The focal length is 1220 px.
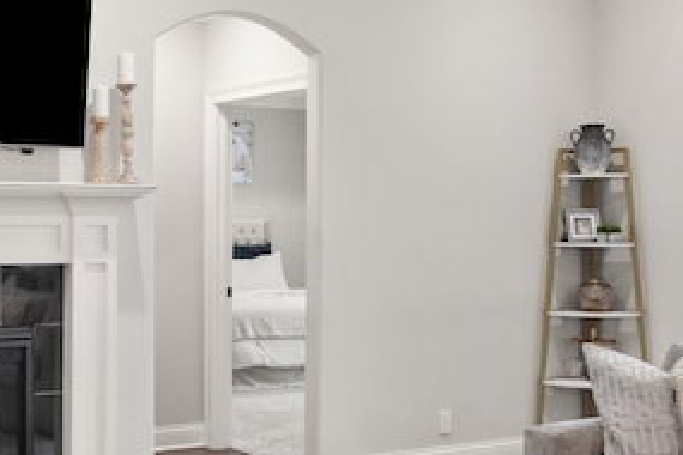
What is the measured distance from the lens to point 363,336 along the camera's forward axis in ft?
20.9

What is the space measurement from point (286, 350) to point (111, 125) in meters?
4.16

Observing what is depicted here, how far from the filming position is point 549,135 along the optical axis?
23.4 feet

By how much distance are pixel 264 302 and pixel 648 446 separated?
5.37 meters

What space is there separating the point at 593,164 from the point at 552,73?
57 centimetres

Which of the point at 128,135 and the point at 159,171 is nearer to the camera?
the point at 128,135

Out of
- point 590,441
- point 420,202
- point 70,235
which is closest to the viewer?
point 590,441

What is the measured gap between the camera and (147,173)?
18.4 ft

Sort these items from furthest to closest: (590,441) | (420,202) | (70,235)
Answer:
(420,202) → (70,235) → (590,441)

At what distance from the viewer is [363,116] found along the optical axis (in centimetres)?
637

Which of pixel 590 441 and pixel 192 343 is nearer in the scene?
pixel 590 441

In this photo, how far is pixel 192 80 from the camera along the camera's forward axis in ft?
23.8

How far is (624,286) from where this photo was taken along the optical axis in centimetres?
714

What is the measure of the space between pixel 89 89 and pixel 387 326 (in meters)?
2.08

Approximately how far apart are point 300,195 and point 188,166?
14.9 feet

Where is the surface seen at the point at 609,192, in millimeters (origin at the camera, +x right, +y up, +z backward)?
(1509, 197, -7226)

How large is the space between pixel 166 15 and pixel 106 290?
1.32 m

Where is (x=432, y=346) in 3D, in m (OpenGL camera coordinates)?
(0.48, -0.64, -6.66)

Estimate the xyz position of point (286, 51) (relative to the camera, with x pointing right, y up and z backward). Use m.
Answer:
(-0.31, 0.98, -6.83)

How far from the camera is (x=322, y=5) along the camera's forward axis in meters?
6.19

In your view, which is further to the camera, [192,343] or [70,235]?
[192,343]

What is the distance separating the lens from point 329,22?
6220mm

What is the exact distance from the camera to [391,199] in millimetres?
6491
